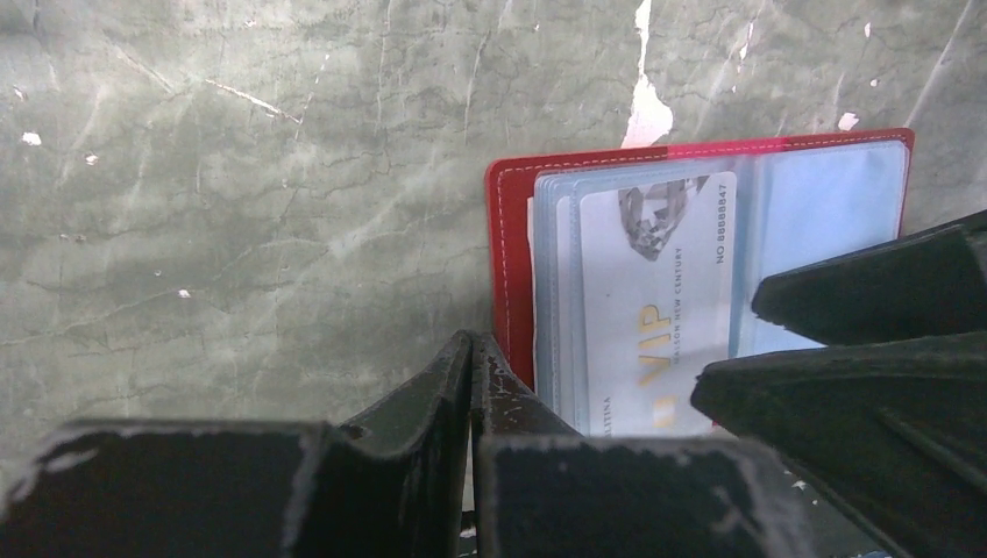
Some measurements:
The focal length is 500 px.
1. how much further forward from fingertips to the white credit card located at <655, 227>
About 2.3 cm.
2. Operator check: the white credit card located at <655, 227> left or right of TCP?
Right.
